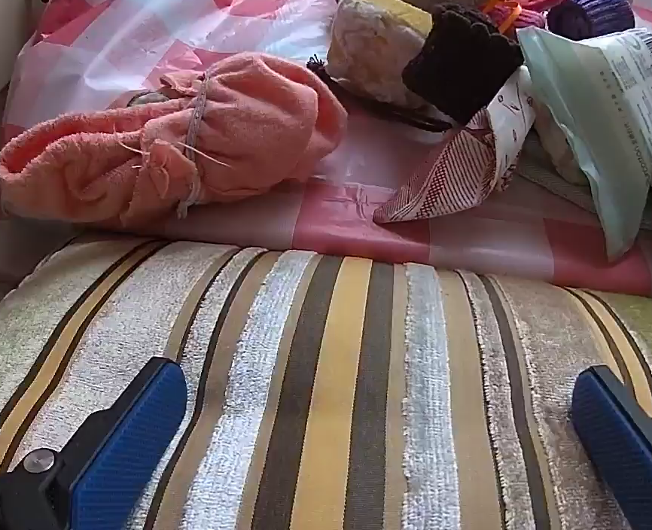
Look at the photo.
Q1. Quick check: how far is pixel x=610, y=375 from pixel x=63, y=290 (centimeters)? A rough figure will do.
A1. 18 cm

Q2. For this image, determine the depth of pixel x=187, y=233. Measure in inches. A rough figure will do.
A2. 8 in

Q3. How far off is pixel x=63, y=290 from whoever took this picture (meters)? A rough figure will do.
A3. 0.15 m

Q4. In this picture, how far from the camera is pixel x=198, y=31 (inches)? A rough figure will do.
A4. 11 in

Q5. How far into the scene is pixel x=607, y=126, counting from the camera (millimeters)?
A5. 177 mm

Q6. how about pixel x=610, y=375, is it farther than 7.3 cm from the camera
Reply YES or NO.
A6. YES

